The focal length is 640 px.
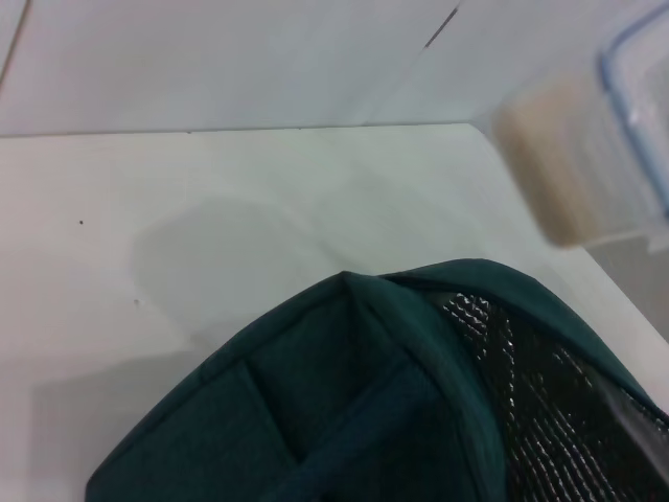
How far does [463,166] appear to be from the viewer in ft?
2.451

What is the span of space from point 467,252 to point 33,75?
1.353ft

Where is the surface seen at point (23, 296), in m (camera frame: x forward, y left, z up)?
(0.320, 0.152, -0.021)

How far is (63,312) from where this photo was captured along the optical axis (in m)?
0.328

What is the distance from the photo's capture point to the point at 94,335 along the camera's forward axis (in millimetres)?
330

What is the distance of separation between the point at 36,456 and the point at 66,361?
0.050m

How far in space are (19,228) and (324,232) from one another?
0.228 metres

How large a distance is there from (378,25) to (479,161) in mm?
314

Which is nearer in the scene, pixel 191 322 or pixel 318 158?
pixel 191 322

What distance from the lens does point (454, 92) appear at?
0.733 metres

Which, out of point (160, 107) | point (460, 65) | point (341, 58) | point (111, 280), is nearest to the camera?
point (111, 280)

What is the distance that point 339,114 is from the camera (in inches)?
23.84

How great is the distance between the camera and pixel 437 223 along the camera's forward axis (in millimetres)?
622

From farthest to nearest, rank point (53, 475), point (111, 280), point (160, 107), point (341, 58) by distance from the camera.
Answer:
1. point (341, 58)
2. point (160, 107)
3. point (111, 280)
4. point (53, 475)

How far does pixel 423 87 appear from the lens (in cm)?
66.8

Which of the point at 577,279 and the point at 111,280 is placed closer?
the point at 111,280

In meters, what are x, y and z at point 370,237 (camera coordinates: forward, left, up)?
(0.538, -0.036, 0.014)

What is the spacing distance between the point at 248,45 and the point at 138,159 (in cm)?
10.8

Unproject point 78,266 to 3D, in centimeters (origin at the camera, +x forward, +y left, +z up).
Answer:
(35.1, 13.6, -0.7)

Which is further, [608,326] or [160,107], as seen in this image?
[608,326]

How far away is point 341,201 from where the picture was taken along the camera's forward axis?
0.547m

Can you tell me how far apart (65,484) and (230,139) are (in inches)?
11.85

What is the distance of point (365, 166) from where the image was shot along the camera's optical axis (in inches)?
23.92
